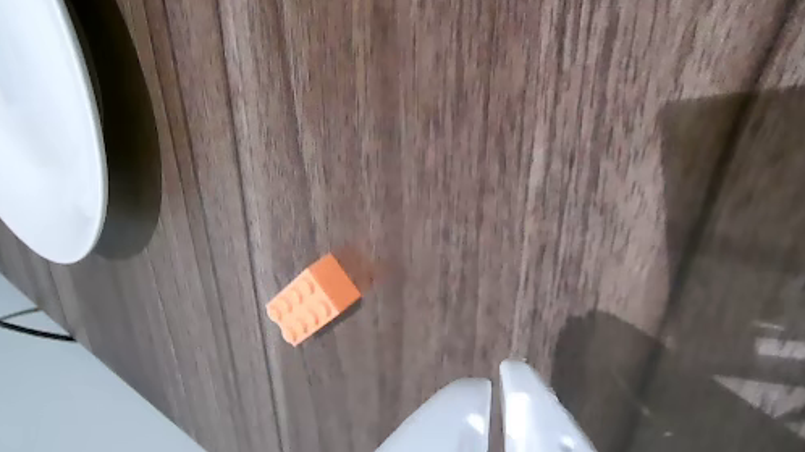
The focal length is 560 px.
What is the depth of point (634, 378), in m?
0.127
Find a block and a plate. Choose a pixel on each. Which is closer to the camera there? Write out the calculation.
Block: at (320, 291), depth ≈ 17.1 cm
Plate: at (29, 141), depth ≈ 28.8 cm
Compare the depths: 17.1 < 28.8
Closer: block
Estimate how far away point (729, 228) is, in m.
0.103
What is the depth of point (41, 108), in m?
0.268
